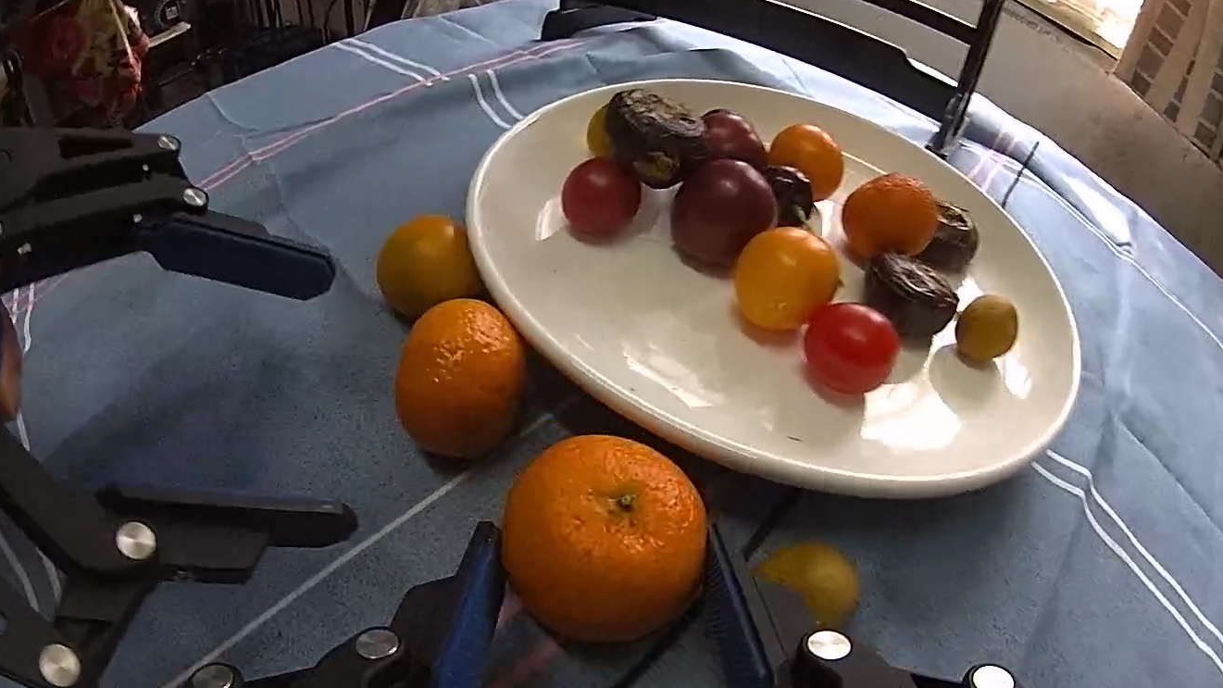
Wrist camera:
Which is physically smaller: the big orange seen at 604,520, or the small yellow fruit seen at 990,324?
Answer:
The small yellow fruit
To reach the big orange seen at 604,520, does the red tomato seen at 851,344 need to go left or right, judging by the image?
Answer:
Left
Relative to the big orange seen at 604,520, is the white plate seen at 640,328 farther from or closer to the camera?
Answer:
Farther
Which direction on screen, down or up, brings the big orange seen at 604,520 to the white plate seen at 640,328?
Answer:
Up
Benchmarked against the red tomato seen at 851,344, is the big orange seen at 604,520 farther or closer from the viewer's standpoint?
Answer:
Closer
Judging by the photo, is the small yellow fruit seen at 990,324 more to the left or more to the right than the white plate seen at 640,328?
Answer:
Right
